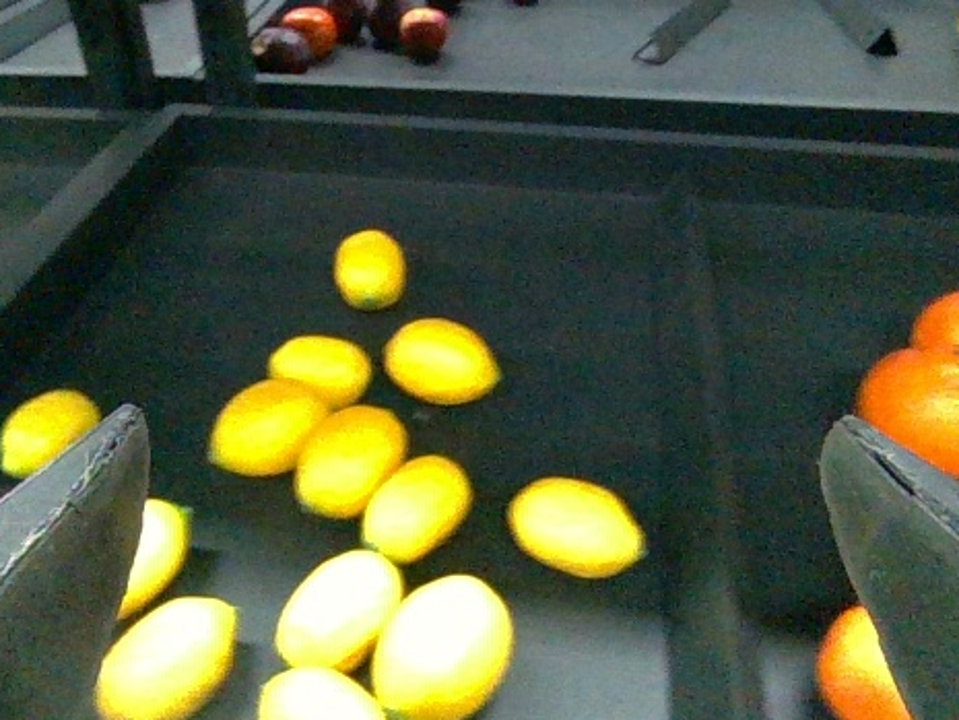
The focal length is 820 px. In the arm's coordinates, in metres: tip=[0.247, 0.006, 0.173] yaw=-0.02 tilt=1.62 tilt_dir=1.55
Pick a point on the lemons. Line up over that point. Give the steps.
Lemons: at (440, 644)
Where the gripper would land: below the image
Error right in the image ≈ -0.005 m
Error up in the image ≈ 0.209 m
Image right, in the arm's axes = (cos(yaw), sin(yaw)) = (cos(-0.02), sin(-0.02)) = (1.000, -0.020)
Image up, in the arm's axes = (-sin(yaw), cos(yaw)) = (0.020, 1.000)
Move = error right × image right + error up × image up = -0.005 × (1.000, -0.020) + 0.209 × (0.020, 1.000) = (-0.001, 0.209) m
Target = tip + move = (0.247, 0.006) + (-0.001, 0.209) = (0.246, 0.215) m
Length of the move = √((-0.001)² + 0.209²) = 0.209 m
Already lined up (within 0.02 m)? 0.209 ≥ 0.02, so no
